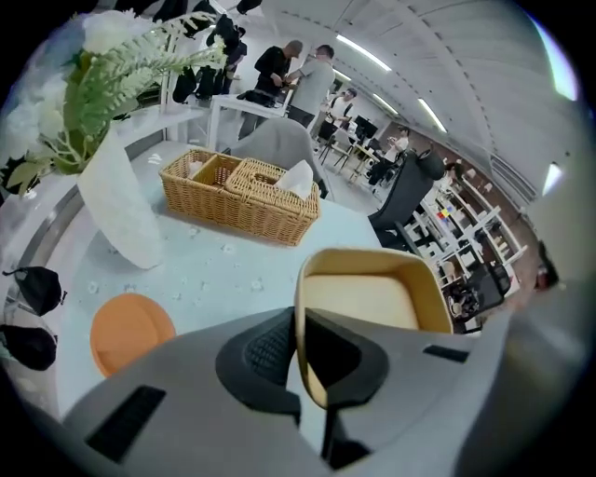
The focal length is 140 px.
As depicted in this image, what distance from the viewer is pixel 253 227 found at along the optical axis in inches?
10.94

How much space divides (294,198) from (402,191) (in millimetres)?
872

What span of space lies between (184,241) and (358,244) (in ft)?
1.43

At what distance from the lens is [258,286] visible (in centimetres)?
23.6

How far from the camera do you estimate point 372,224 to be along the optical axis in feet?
2.90

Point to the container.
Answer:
(372, 299)

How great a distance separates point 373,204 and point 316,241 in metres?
2.90

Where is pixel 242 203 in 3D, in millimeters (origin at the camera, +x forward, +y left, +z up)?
(226, 93, 59)

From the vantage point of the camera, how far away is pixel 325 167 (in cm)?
275.6

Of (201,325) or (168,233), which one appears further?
(168,233)

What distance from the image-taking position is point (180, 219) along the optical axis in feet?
0.79

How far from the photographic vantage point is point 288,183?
10.41 inches

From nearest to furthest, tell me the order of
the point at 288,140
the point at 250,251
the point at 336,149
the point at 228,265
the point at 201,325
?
the point at 201,325, the point at 228,265, the point at 250,251, the point at 288,140, the point at 336,149

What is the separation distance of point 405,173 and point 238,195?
0.92 metres

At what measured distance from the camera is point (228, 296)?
207 millimetres

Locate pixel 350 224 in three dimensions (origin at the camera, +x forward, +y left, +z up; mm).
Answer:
(460, -181, 49)

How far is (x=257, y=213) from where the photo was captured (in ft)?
0.81

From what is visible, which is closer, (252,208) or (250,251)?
(252,208)
